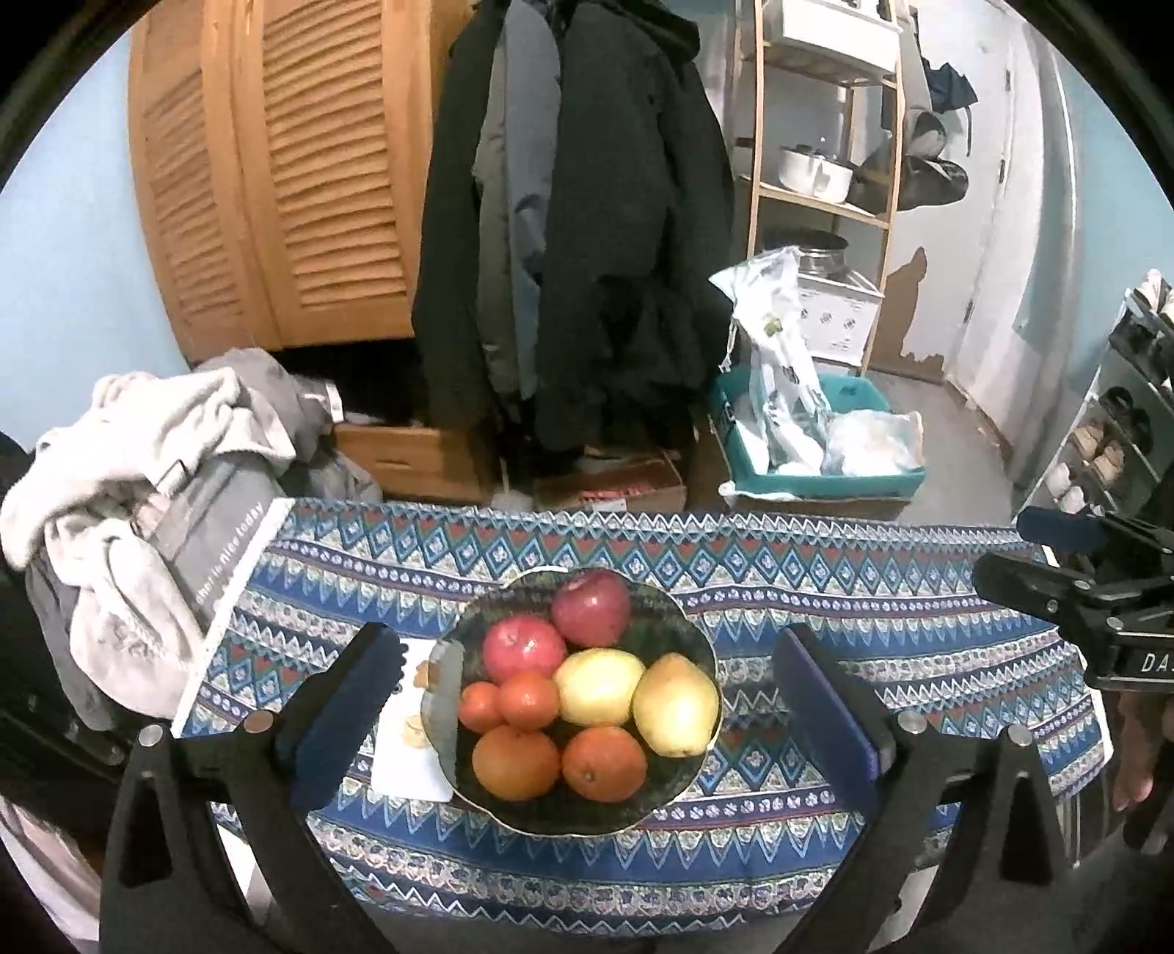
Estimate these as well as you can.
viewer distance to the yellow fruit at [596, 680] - 32.7 cm.
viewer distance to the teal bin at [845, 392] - 76.4 cm.
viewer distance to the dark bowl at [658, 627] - 38.4 cm.
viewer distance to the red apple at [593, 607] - 35.7 cm.
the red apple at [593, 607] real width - 6.6 cm.
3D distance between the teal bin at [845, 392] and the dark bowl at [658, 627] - 66.9 cm.
